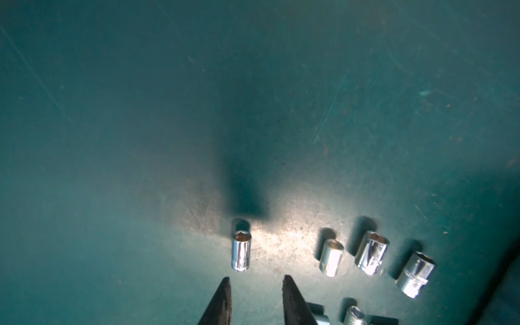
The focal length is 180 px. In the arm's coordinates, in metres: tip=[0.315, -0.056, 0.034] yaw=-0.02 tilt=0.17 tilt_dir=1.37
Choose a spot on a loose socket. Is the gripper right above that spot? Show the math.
Loose socket: pixel (240, 251)
Where the gripper would land: (257, 242)
Gap right in the image ~ -0.010 m
Gap up in the image ~ 0.002 m
Image right, in the arm's axes = (cos(yaw), sin(yaw)) = (cos(-0.02), sin(-0.02)) = (1.000, -0.020)
Image up, in the arm's axes = (-sin(yaw), cos(yaw)) = (0.020, 1.000)
Move = gap right * image right + gap up * image up = -0.010 * (1.000, -0.020) + 0.002 * (0.020, 1.000) = (-0.010, 0.002) m
Goal = tip + move = (0.315, -0.056) + (-0.010, 0.002) = (0.305, -0.054) m
Distance to move = sqrt((-0.010)**2 + 0.002**2) = 0.010 m
Lined up (within 0.02 m)? 0.010 < 0.02, so yes
